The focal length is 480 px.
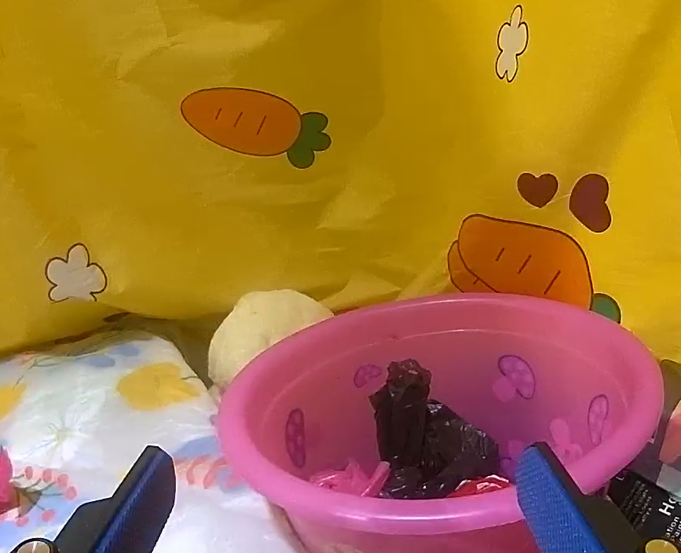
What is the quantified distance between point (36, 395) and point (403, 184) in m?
0.458

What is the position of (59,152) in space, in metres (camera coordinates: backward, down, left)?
(-0.412, -0.129, 0.276)

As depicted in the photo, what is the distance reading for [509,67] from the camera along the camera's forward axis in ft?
1.250

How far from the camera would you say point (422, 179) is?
536mm

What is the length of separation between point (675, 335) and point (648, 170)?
13.6cm

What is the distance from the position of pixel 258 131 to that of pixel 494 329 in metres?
0.344

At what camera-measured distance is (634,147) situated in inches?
12.70

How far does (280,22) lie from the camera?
488mm

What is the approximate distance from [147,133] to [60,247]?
0.164 meters

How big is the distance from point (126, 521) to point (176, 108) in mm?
506

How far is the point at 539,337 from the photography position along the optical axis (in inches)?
12.65

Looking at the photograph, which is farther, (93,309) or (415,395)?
(93,309)

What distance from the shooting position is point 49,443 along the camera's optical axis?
13.02 inches

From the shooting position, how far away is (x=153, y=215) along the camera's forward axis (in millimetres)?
492

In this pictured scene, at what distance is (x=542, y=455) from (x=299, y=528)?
163mm

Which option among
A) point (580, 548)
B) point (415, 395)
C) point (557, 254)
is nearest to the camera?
point (580, 548)

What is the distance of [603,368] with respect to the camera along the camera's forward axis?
262 mm

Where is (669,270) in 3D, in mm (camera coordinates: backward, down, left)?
(-324, -12, -262)

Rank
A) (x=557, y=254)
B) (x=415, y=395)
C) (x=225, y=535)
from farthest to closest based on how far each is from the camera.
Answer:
1. (x=557, y=254)
2. (x=415, y=395)
3. (x=225, y=535)

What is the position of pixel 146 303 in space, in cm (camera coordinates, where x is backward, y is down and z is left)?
(-48.8, 2.6, 20.6)

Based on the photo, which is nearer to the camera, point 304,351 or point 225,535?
point 225,535

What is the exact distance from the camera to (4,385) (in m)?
0.421
